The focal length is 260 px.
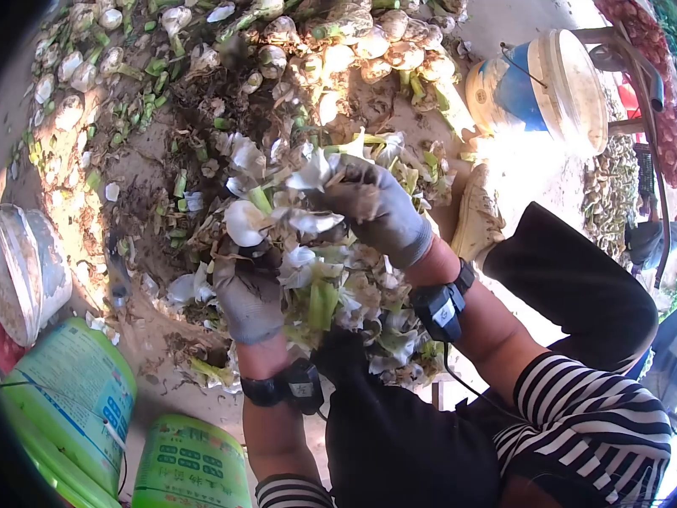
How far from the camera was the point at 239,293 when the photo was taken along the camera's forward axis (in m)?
0.263

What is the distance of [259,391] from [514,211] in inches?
27.08

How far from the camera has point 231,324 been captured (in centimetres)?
26.4

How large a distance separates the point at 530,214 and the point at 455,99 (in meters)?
0.272

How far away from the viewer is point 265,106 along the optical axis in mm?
342

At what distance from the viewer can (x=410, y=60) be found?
1.007ft

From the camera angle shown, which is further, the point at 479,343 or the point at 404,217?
the point at 479,343

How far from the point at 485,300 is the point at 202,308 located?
411 mm

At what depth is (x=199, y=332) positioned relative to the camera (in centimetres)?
41.8

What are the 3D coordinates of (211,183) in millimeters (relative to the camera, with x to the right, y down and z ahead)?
(-208, -111, 373)

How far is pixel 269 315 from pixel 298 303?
3.06 inches

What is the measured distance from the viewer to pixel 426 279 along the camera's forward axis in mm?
260

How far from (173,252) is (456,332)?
425mm

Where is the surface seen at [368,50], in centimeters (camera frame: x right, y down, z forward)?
(3.6, -30.1, 29.5)

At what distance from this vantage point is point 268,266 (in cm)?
30.2

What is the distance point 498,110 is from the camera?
37.5 cm

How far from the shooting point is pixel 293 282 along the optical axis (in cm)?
34.2

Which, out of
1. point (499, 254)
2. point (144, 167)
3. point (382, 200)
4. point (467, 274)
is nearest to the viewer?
point (382, 200)

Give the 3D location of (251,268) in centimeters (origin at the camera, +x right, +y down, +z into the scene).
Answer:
(-10.2, 1.7, 29.3)

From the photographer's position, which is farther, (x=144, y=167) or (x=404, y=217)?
(x=144, y=167)

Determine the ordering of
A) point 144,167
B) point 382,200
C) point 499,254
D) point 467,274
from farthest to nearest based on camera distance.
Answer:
point 499,254 > point 144,167 > point 467,274 > point 382,200

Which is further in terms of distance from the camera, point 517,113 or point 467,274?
point 517,113

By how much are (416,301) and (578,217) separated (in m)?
1.011
